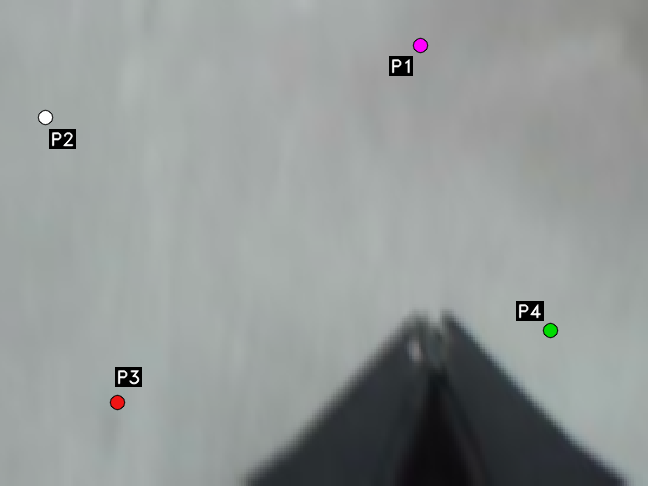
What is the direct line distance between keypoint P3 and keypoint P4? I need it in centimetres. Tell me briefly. Around 13.4 centimeters.
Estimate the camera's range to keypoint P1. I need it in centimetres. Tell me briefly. Approximately 45.3 centimeters.
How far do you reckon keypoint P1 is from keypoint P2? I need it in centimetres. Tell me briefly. Somewhere around 16.3 centimeters.
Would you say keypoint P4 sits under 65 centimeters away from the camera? Yes
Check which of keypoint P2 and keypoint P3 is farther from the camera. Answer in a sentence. That's keypoint P2.
